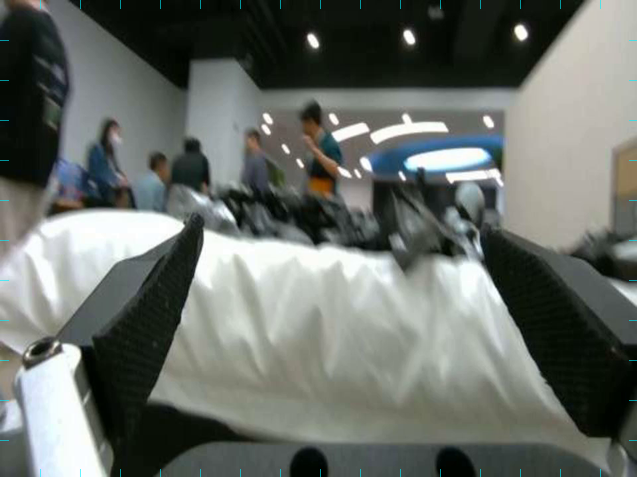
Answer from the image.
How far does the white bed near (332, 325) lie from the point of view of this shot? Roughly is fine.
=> 40 cm
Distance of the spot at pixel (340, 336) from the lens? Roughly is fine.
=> 39 cm
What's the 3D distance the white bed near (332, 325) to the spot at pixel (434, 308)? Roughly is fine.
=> 13 cm
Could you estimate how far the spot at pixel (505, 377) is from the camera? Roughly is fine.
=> 37 cm
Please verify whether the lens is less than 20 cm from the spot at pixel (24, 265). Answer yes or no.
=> No
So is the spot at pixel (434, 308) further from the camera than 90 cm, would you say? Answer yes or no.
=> No
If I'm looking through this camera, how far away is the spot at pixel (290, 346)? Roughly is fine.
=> 39 cm
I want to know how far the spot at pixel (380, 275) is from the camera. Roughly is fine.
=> 42 cm
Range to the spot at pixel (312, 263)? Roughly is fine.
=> 42 cm
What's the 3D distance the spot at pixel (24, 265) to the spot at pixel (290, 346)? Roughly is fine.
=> 39 cm
